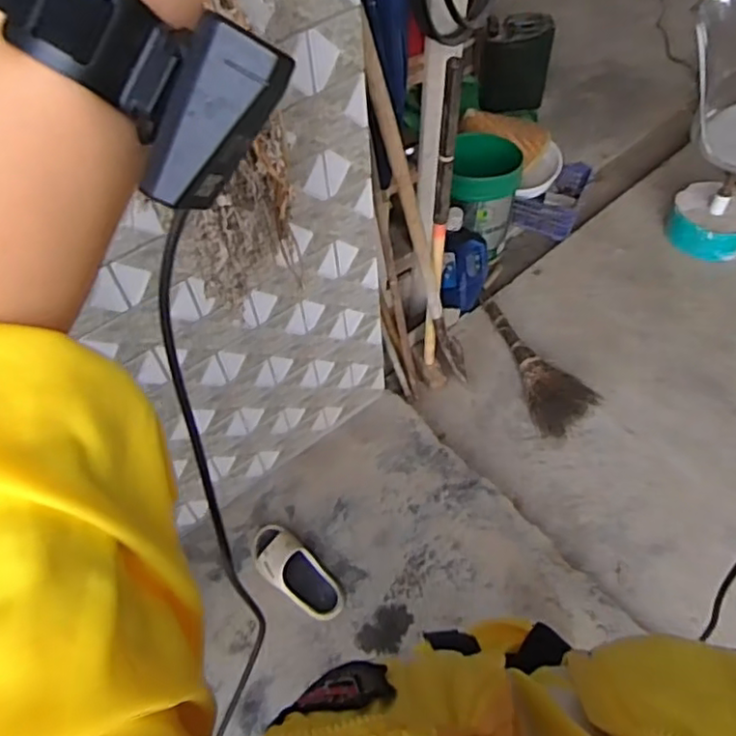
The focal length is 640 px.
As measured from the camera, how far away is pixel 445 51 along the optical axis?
1367mm

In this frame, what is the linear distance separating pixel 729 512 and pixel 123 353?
4.772 ft

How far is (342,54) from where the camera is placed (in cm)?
99.0

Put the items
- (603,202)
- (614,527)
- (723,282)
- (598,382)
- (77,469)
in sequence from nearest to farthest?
1. (77,469)
2. (614,527)
3. (598,382)
4. (723,282)
5. (603,202)

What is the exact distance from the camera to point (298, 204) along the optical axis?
1.141 metres

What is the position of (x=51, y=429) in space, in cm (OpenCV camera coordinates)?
(-11.2, 2.2, 22.6)

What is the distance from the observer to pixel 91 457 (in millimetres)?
237

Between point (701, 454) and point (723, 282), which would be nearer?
point (701, 454)

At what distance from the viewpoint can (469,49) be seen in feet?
8.500

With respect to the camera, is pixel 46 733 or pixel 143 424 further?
pixel 143 424

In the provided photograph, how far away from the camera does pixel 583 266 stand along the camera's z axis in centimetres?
211.8

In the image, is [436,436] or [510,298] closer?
[436,436]

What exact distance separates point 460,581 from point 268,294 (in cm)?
79.3

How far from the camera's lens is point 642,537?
157.3 centimetres

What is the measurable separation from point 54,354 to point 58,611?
90 mm

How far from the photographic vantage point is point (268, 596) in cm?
144.3

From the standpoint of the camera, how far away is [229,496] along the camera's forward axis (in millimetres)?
1548

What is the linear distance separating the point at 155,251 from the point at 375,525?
2.836 feet

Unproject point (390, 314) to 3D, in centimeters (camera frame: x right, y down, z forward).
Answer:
(5.9, -13.9, 166.2)

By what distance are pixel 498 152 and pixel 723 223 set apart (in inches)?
30.92

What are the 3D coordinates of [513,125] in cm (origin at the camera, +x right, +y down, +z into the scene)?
(50.5, -84.3, 222.2)

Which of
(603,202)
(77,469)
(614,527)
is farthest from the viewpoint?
(603,202)

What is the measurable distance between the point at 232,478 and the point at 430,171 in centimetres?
88.0
